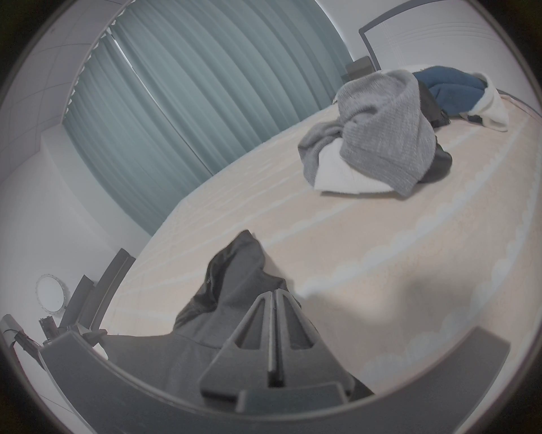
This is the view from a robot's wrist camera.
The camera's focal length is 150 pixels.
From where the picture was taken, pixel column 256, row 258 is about 16 cm away.
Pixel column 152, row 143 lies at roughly 114 cm from the camera.
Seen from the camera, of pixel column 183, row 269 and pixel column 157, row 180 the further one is pixel column 157, row 180.
